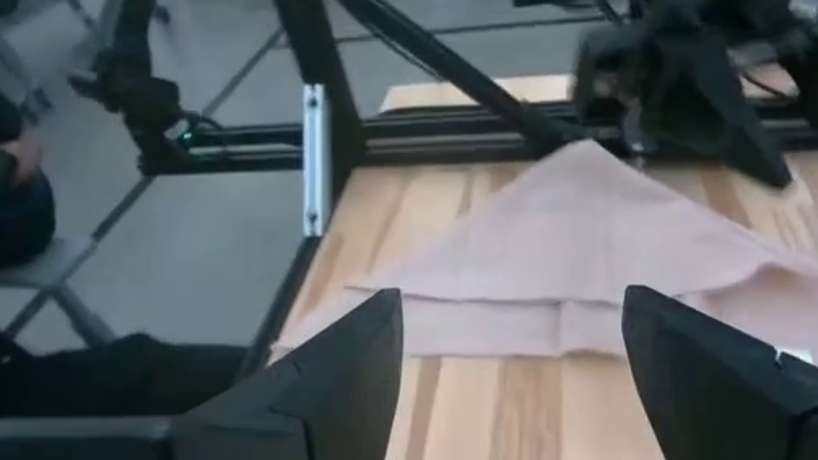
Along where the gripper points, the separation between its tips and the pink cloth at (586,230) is 13.2 inches.
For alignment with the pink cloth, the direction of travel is right.
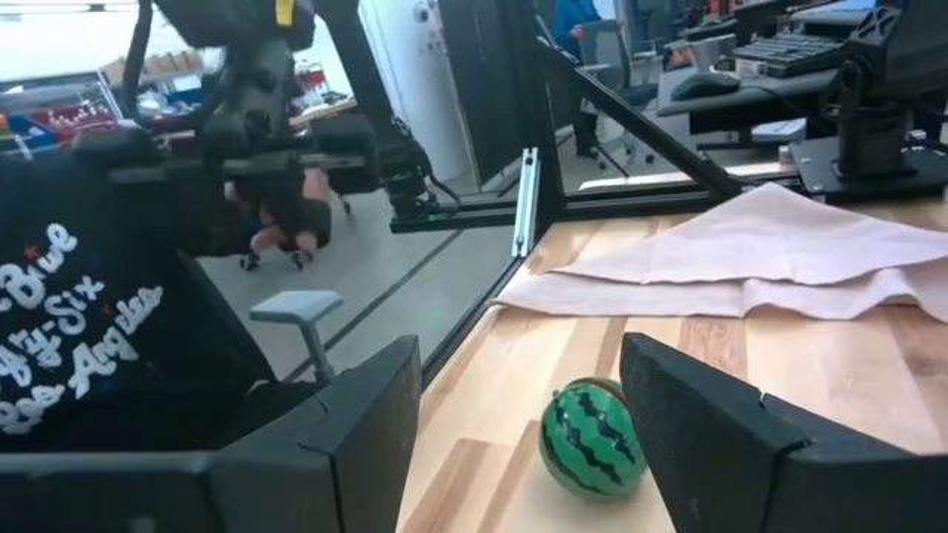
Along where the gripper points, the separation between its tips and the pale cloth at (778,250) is 12.8 inches.
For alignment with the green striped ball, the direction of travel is right.
